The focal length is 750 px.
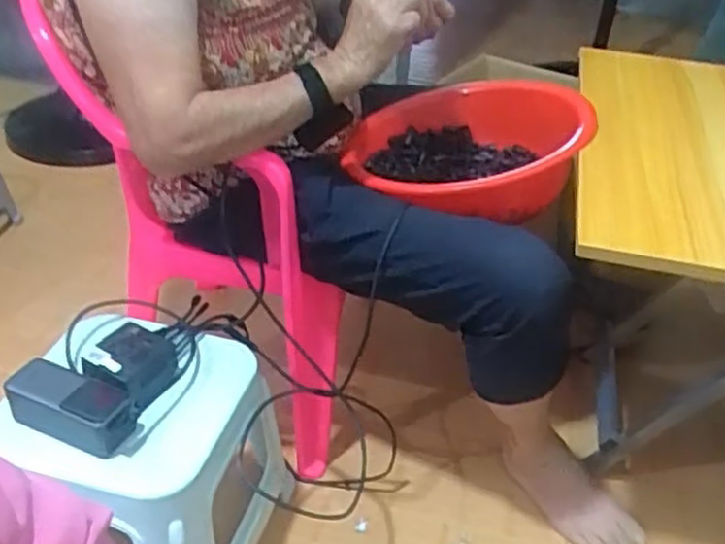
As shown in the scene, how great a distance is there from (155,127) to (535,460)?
0.691 meters

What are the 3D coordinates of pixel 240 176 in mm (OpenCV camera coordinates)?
(-148, -115, 901)

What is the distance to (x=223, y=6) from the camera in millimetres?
868

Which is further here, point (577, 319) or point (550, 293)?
point (577, 319)

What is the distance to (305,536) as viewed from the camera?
1.014 meters

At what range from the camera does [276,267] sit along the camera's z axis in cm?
95.1

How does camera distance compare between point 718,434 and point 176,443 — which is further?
point 718,434

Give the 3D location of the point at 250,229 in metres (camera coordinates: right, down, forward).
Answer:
(-0.140, -0.053, 0.935)

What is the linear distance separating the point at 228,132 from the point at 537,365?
0.428 m

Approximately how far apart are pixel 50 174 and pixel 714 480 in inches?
61.12

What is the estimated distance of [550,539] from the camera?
1.037 meters

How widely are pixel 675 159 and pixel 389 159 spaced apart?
0.388 m

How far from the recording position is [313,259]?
3.004 ft

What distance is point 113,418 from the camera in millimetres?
780

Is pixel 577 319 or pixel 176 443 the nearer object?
pixel 176 443

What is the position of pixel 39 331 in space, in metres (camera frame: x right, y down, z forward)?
(-0.620, 0.115, 1.432)

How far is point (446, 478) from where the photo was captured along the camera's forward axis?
112.6 cm

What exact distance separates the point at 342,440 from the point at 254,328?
308 millimetres

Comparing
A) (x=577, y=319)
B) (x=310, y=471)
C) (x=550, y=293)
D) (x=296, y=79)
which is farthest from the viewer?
(x=577, y=319)

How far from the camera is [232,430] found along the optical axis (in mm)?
847

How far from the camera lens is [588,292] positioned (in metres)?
1.332

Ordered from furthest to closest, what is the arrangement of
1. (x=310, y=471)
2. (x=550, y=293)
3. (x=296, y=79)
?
1. (x=310, y=471)
2. (x=296, y=79)
3. (x=550, y=293)

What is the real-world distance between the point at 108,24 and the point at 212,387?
419 millimetres
